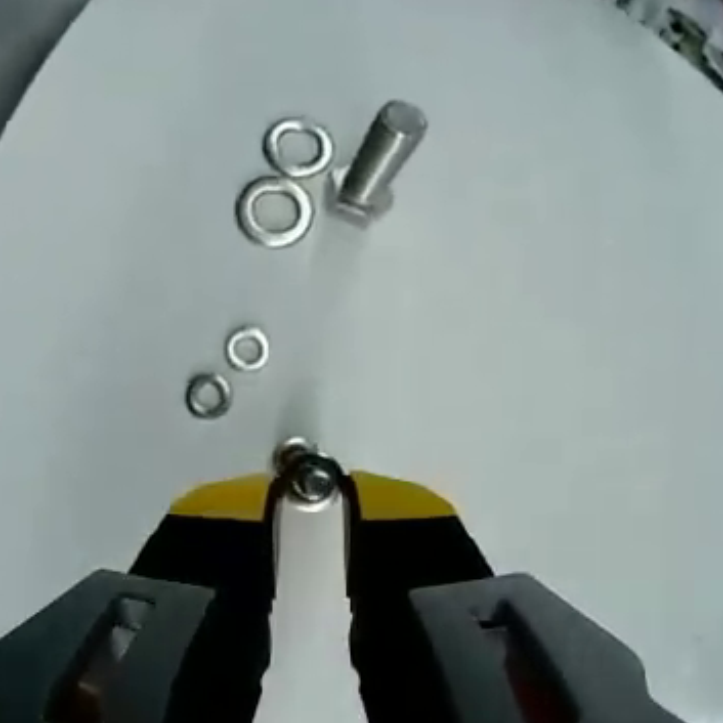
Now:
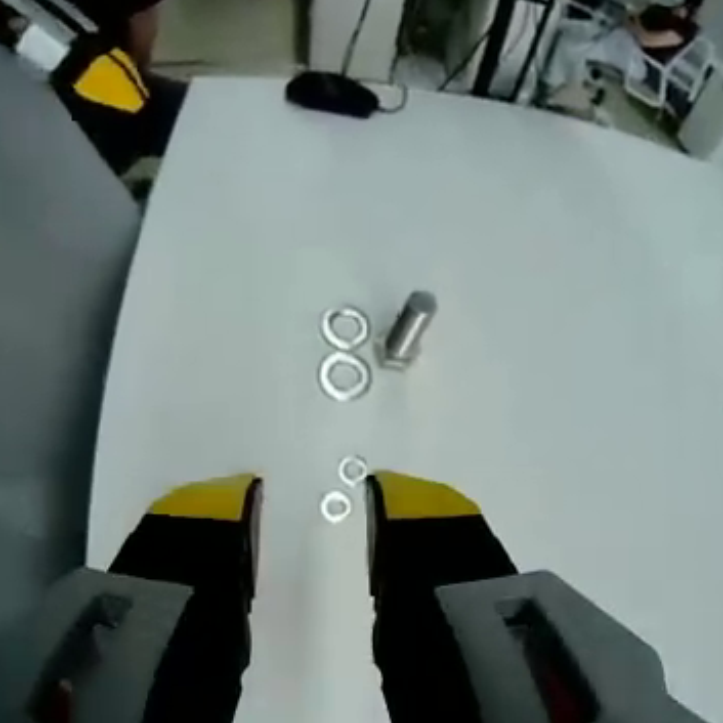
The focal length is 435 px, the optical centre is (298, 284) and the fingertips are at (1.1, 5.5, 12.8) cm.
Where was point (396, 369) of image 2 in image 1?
[349, 218]
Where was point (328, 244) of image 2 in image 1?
[310, 47]
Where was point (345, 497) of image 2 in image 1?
[227, 384]
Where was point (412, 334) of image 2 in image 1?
[382, 170]
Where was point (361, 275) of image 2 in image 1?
[339, 95]
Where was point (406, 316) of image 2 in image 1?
[377, 136]
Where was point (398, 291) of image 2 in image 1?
[375, 108]
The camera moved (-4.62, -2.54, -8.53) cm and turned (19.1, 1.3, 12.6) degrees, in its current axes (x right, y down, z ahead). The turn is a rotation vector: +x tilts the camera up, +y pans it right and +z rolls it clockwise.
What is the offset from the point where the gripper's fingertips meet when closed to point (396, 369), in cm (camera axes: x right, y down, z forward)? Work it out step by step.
In image 1: (349, 218)
Lens distortion: small
Corrected for the turn = (349, 218) rotated by (-19.1, -1.3, -12.6) degrees = (339, 355)
Shift in x = 339 - 396 = -57 px
Pixels from centre = 339 - 298 = 41 px
Depth = (focal length * move right - pixels from centre * move ahead) / shift = (435 * (-4.62) - 41 * (-8.53)) / (-57) = (-2009.7 - (-349.73)) / (-57) = -1659.97 / (-57) = 29.1 cm
Right of the camera: about 6.8 cm
Down from the camera: about 5.9 cm
Offset = (right, down, depth) - fingertips = (6.8, 5.9, 29.1) - (1.1, 5.5, 12.8) = (5.7, 0.4, 16.3) cm
Between the fingers? no
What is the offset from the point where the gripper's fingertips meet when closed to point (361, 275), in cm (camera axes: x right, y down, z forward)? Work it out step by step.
In image 1: (339, 95)
Lens distortion: small
Corrected for the turn = (339, 95) rotated by (-19.1, -1.3, -12.6) degrees = (303, 247)
Shift in x = 303 - 361 = -58 px
Pixels from centre = 303 - 298 = 5 px
Depth = (focal length * move right - pixels from centre * move ahead) / shift = (435 * (-4.62) - 5 * (-8.53)) / (-58) = (-2009.7 - (-42.65)) / (-58) = -1967.05 / (-58) = 33.9 cm
Right of the camera = (x - centre x) * depth / focal length = (361 - 298) * 33.9 / 435 = 4.9 cm
Down from the camera = (y - centre y) * depth / focal length = (275 - 284) * 33.9 / 435 = -0.7 cm
Offset = (right, down, depth) - fingertips = (4.9, -0.7, 33.9) - (1.1, 5.5, 12.8) = (3.8, -6.2, 21.1) cm
Between the fingers? no
